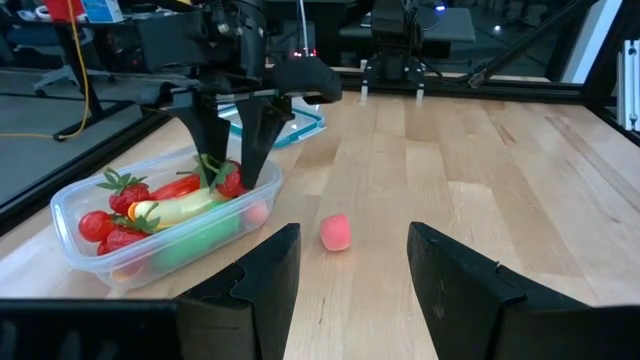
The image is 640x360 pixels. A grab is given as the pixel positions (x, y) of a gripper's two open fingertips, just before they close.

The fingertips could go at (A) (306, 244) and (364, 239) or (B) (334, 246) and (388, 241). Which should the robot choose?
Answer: A

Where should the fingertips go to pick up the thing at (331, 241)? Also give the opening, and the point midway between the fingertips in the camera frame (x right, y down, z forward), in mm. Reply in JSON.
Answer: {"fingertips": [[310, 242], [359, 236]], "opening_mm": 45, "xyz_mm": [11, 50, 292]}

